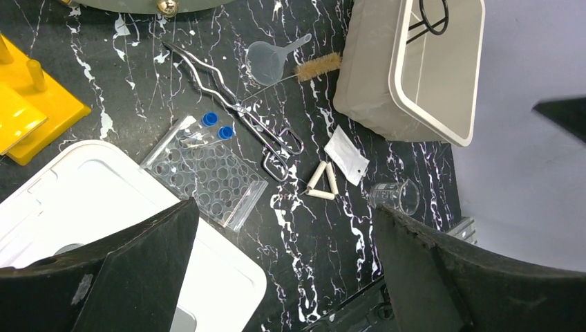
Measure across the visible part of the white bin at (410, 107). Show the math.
True span ~ 23.3 cm
Edge pixels: (342, 60), (477, 74)
Span in pixels = sqrt((477 - 342)**2 + (74 - 60)**2) = 136 px
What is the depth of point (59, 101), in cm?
28.0
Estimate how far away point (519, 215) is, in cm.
68.7
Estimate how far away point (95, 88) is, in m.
0.31
